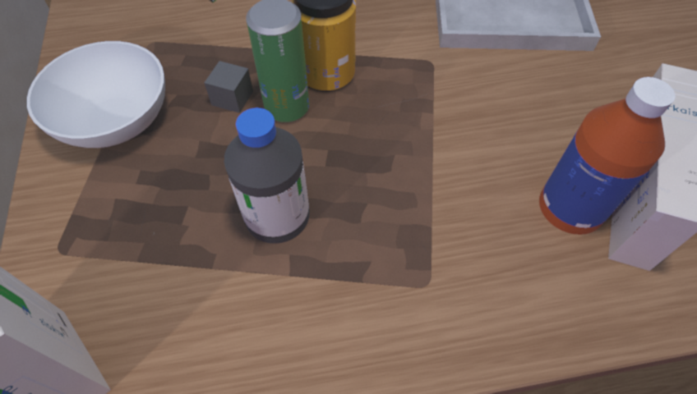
How distant is the bowl at pixel (x=98, y=94) from the block at pixel (x=229, y=86) in millimeters?

About 169 mm apart.

How distant is the can at pixel (x=279, y=58) from the bottle at pixel (x=606, y=158) in millimeters?

About 312 mm apart.

How distant is point (x=604, y=162) from point (x=681, y=177) in millimeters?

About 77 mm apart.

How distant is point (x=685, y=299) from point (x=149, y=170) in millimeters?

About 553 mm apart.

